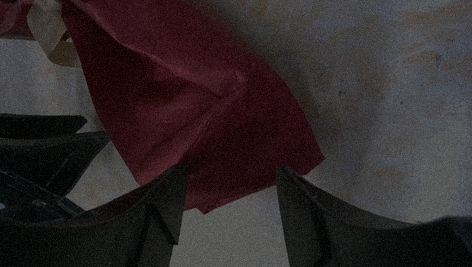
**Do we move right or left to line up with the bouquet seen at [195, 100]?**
left

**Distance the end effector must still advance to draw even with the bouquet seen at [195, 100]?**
4.0 centimetres

